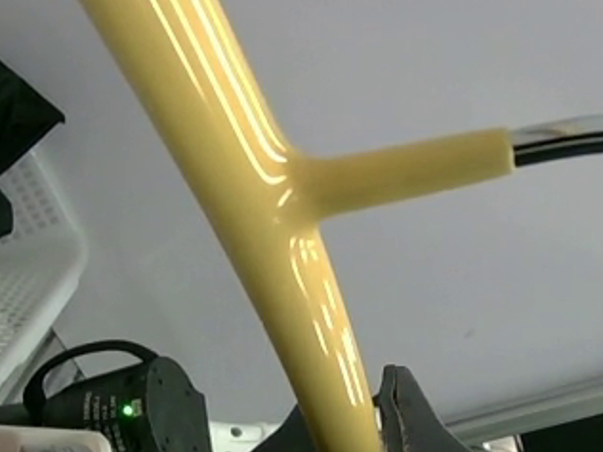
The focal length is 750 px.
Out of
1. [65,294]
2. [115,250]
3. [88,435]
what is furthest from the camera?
[115,250]

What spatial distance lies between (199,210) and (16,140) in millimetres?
187

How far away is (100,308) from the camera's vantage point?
0.867 meters

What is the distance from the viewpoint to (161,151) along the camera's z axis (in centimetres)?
77.5

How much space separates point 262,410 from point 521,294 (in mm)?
345

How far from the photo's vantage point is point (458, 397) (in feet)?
2.869

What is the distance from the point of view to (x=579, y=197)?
0.747m

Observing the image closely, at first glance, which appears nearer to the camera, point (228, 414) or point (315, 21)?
point (315, 21)

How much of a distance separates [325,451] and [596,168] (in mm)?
711

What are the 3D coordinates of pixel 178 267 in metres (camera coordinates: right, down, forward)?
(-0.134, 0.047, 0.833)

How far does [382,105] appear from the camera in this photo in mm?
728

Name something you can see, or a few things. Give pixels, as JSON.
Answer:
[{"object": "pale yellow wooden hanger", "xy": [228, 111]}]

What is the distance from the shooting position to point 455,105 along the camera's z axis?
2.362 ft

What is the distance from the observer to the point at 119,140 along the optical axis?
2.538ft

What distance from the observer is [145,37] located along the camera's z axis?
0.211ft

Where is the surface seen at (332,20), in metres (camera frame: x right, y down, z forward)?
(0.030, -0.188, 0.699)

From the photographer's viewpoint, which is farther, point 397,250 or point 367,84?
point 397,250

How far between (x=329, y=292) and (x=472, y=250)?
0.727 metres
